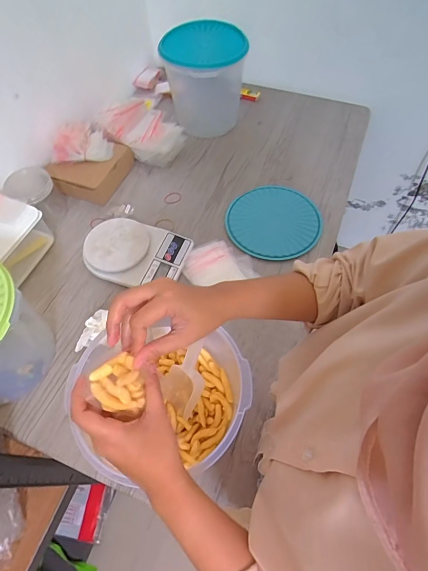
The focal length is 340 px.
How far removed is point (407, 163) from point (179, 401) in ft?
3.514

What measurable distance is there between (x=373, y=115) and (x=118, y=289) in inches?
34.61

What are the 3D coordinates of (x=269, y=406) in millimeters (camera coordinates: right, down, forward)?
(92, 200, 556)

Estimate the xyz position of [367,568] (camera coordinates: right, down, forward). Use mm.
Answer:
(96, 176, 209)

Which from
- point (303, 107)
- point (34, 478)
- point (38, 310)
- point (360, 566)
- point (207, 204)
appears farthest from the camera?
point (303, 107)

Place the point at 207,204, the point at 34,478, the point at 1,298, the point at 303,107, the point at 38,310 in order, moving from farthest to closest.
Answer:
the point at 303,107
the point at 207,204
the point at 38,310
the point at 34,478
the point at 1,298

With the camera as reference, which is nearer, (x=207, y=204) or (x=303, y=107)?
(x=207, y=204)

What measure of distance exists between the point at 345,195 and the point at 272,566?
75.3cm

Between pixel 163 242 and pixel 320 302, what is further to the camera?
pixel 163 242

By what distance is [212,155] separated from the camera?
0.874 m

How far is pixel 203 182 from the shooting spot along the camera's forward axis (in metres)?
0.840

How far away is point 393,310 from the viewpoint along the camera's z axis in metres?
0.297

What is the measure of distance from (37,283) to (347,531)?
691 mm

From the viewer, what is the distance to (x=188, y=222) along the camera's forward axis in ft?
2.501

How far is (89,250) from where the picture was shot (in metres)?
0.697

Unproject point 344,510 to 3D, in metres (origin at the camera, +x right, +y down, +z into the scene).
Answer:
(0.092, 0.158, 0.236)

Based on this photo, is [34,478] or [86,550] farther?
[86,550]

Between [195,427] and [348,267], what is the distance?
31.5cm

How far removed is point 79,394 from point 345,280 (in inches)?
12.04

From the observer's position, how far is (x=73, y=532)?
102.0 centimetres

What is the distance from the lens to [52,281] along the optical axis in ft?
2.324

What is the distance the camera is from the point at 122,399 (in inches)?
12.29

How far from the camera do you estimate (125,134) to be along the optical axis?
824 millimetres
